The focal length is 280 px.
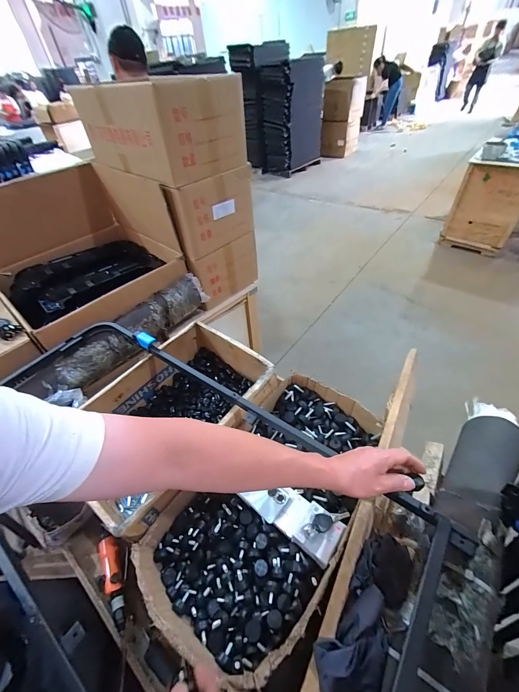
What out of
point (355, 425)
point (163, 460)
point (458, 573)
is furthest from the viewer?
point (355, 425)

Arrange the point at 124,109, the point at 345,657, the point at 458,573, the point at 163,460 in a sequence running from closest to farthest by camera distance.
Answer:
the point at 163,460
the point at 345,657
the point at 458,573
the point at 124,109

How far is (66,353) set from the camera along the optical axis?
2.848ft

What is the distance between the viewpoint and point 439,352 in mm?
1881

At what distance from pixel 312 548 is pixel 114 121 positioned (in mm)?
1348

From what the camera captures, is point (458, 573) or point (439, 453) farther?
point (439, 453)

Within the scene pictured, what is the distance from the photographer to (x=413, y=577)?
18.17 inches

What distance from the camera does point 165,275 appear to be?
1108mm

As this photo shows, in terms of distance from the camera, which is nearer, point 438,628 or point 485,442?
point 438,628

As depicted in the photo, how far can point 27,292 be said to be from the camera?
3.459ft

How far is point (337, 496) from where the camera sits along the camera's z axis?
64.5cm

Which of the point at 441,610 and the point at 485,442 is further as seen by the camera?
the point at 485,442

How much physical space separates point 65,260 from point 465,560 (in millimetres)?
1568

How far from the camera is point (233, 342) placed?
0.872m

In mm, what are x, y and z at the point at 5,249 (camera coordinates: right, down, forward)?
(-1111, -424, 1237)

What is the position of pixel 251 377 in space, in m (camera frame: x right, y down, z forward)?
(-0.027, 0.104, 0.942)

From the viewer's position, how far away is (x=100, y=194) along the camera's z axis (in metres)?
1.250

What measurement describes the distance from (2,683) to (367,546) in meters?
0.511

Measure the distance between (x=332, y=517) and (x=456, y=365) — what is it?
1.700 meters

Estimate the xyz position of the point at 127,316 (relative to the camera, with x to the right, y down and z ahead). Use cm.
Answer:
(-46.6, -10.5, 99.8)

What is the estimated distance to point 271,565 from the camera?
1.873 ft

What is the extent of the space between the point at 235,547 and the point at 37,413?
0.512m

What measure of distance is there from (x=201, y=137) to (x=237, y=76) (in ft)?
0.793
